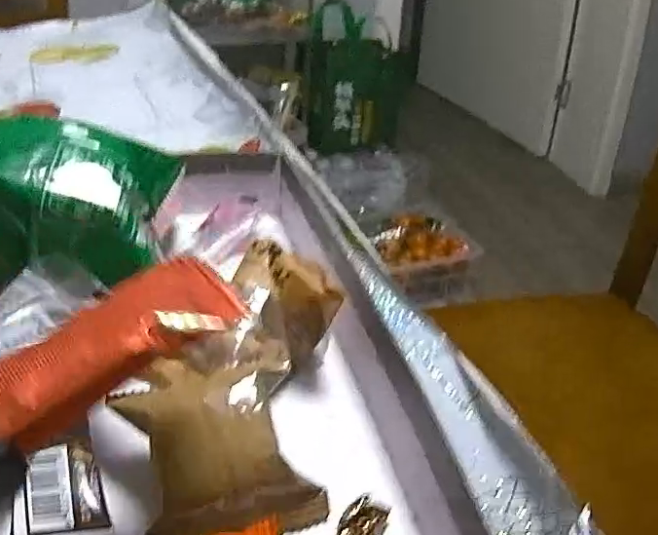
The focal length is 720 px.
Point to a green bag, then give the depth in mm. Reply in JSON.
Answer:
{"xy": [53, 197], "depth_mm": 271}

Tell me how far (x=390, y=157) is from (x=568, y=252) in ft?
2.02

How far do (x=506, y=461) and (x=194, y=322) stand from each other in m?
0.12

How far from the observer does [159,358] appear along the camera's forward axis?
17.2cm

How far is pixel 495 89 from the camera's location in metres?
2.75

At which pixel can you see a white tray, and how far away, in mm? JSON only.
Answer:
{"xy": [345, 401], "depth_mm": 269}

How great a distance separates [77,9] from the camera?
151.5 cm

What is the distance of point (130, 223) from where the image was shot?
0.28 metres

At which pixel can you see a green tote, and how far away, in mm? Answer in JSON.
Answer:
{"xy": [349, 90], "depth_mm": 1714}

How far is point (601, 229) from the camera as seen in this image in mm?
2192

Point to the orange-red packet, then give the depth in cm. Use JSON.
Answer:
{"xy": [72, 363], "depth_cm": 16.3}

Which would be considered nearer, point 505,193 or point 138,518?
point 138,518

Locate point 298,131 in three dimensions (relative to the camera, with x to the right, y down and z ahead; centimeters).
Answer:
(-6.6, -32.2, 169.6)

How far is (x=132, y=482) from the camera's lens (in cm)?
22.1

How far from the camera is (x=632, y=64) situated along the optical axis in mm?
2185

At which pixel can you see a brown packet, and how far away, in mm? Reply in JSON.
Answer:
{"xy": [228, 421], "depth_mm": 210}

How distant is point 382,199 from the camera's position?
1.79 metres

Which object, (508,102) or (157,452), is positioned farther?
(508,102)

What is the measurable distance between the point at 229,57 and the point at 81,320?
1.52m

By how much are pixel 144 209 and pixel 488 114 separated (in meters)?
2.68

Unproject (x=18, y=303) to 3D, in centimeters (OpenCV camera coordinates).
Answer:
(-10.6, 1.1, 23.4)

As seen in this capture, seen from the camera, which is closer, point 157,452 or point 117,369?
point 117,369
